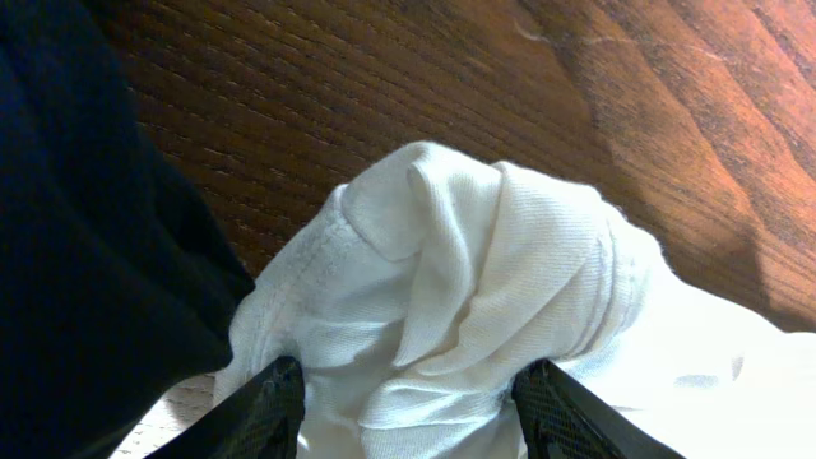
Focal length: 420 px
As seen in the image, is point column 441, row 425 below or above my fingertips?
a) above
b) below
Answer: b) below
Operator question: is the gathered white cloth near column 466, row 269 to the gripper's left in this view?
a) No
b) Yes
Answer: a) No
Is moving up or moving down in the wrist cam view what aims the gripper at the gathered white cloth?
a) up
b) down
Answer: a) up
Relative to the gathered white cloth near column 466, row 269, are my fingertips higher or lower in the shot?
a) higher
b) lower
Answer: b) lower
